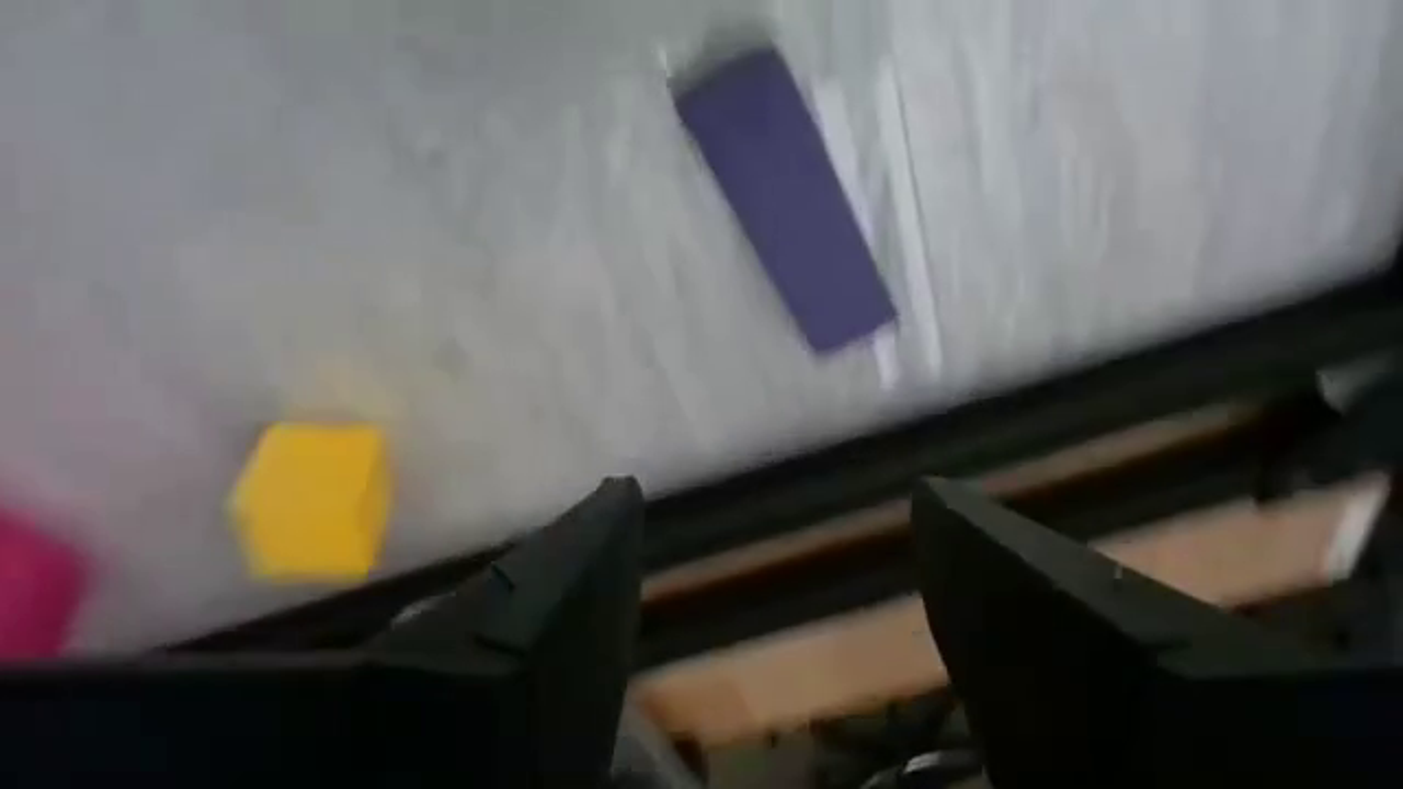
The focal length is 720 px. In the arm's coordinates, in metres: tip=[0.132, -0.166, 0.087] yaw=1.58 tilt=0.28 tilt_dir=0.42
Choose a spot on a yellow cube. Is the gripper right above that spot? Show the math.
Yellow cube: at (314, 502)
Where the gripper would land: (694, 251)
Error right in the image ≈ -0.101 m
Error up in the image ≈ -0.049 m
Image right, in the arm's axes = (cos(yaw), sin(yaw)) = (cos(1.58), sin(1.58)) = (-0.009, 1.000)
Image up, in the arm's axes = (-sin(yaw), cos(yaw)) = (-1.000, -0.009)
Move = error right × image right + error up × image up = -0.101 × (-0.009, 1.000) + (-0.049) × (-1.000, -0.009) = (0.050, -0.101) m
Target = tip + move = (0.132, -0.166) + (0.050, -0.101) = (0.182, -0.267) m
Length of the move = √(0.050² + (-0.101)²) = 0.113 m
Lined up (within 0.02 m)? 0.113 ≥ 0.02, so no
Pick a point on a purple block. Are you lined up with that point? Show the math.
Purple block: at (788, 200)
Where the gripper would land: (694, 251)
Error right in the image ≈ 0.021 m
Error up in the image ≈ 0.019 m
Image right, in the arm's axes = (cos(yaw), sin(yaw)) = (cos(1.58), sin(1.58)) = (-0.009, 1.000)
Image up, in the arm's axes = (-sin(yaw), cos(yaw)) = (-1.000, -0.009)
Move = error right × image right + error up × image up = 0.021 × (-0.009, 1.000) + 0.019 × (-1.000, -0.009) = (-0.019, 0.021) m
Target = tip + move = (0.132, -0.166) + (-0.019, 0.021) = (0.113, -0.145) m
Length of the move = √((-0.019)² + 0.021²) = 0.028 m
Lined up (within 0.02 m)? 0.028 ≥ 0.02, so no
